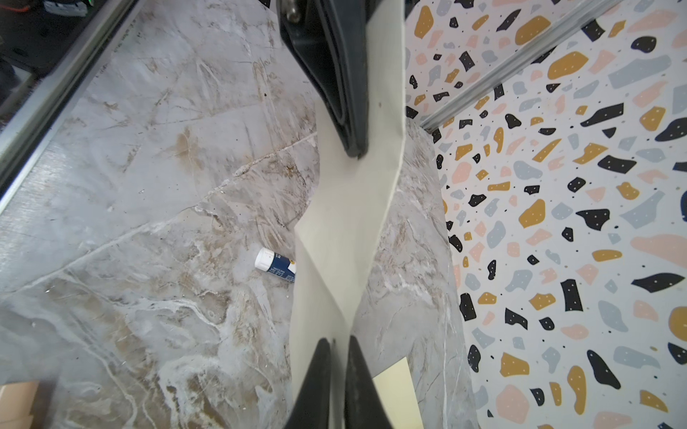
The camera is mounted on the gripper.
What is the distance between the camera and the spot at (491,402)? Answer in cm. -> 49.3cm
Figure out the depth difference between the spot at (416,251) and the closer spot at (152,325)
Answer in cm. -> 29.8cm
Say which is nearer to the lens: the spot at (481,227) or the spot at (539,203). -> The spot at (539,203)
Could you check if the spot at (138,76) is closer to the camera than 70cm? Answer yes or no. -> Yes
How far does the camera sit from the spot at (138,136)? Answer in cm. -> 27.7cm
